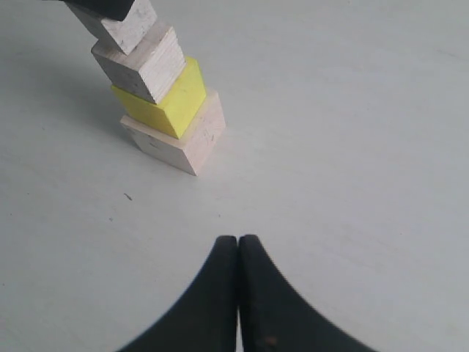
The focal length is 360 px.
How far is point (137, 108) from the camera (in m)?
0.353
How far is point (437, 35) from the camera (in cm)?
48.7
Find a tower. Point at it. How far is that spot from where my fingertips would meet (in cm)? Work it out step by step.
Where the fingertips would meet: pixel (238, 263), depth ≈ 12.0 cm
Tower: pixel (172, 125), depth ≈ 34.8 cm
Forward = object depth - fingertip depth = 34.8 - 12.0 = 22.8 cm
Right of the fingertips ≈ -6.0 cm
Down from the fingertips ≈ -6.9 cm
Straight-line distance = √(forward² + right² + down²) = √(22.8² + (-6.0)² + (-6.9)²) = 24.6 cm
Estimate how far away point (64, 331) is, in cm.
38.7
